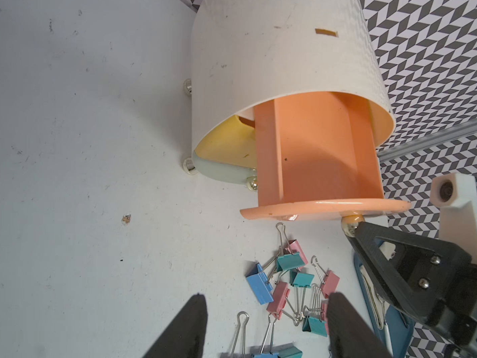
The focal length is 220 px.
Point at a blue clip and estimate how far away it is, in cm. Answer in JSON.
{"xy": [258, 281], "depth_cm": 35.8}
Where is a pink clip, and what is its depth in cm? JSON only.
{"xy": [281, 294], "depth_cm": 38.8}
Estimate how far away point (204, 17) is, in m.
0.247
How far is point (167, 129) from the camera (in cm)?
33.8
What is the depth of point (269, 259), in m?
0.406
